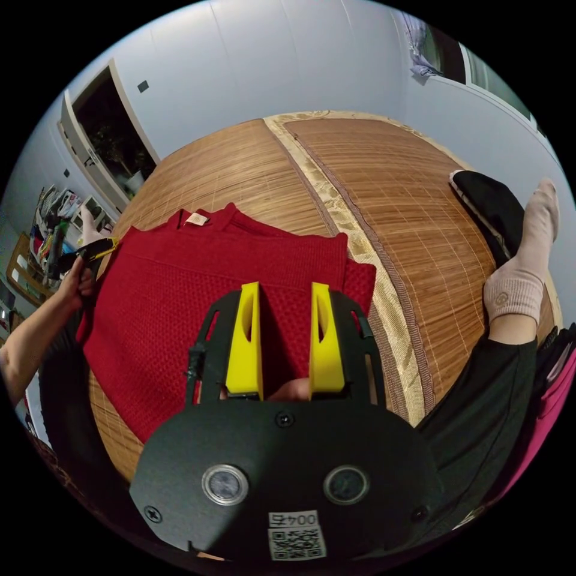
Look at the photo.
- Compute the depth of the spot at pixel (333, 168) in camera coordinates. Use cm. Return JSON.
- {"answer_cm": 31.6}
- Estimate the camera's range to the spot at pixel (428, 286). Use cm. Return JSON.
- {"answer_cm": 17.5}
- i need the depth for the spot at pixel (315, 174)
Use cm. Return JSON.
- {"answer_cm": 31.1}
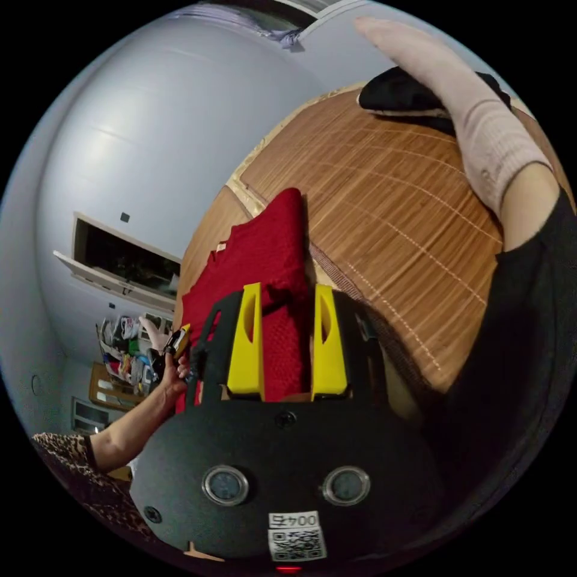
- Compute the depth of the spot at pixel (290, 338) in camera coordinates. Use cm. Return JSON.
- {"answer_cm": 17.8}
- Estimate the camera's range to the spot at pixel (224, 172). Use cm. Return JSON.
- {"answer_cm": 103.2}
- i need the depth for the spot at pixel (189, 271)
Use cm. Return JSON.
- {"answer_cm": 88.5}
